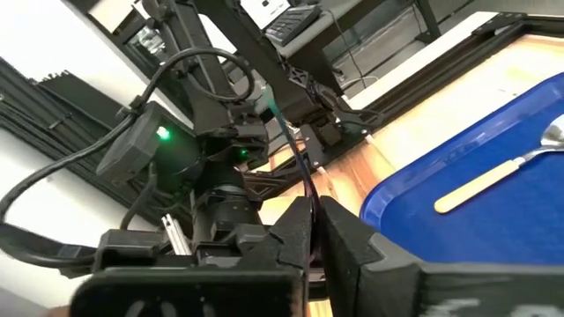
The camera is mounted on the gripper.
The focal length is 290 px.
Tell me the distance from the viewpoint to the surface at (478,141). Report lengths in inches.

Approximately 14.4 inches

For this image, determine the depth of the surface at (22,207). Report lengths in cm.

Approximately 222.8 centimeters

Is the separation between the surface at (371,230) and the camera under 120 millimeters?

Yes

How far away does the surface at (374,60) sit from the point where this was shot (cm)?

Approximately 268.1 centimeters

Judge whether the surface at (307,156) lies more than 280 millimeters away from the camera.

Yes

